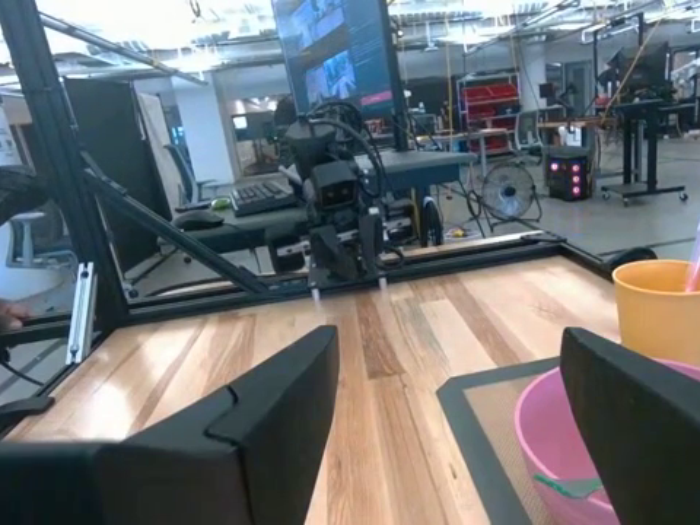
Q1. what is distance of the cup at 668,309 to the camera
1. 176 mm 2. 362 mm
A1. 2

Q2. Relative to the gripper, where exactly is the bowl at 546,420: left/right, above/below, ahead/behind?
1. left 82 mm, up 152 mm, forward 163 mm 2. left 82 mm, down 152 mm, forward 163 mm 3. right 82 mm, down 152 mm, forward 163 mm 4. right 82 mm, up 152 mm, forward 163 mm
A2. 3

Q3. How far is the cup at 668,309 displaced sideways from the gripper fingers?
1. left 190 mm 2. right 190 mm
A3. 2

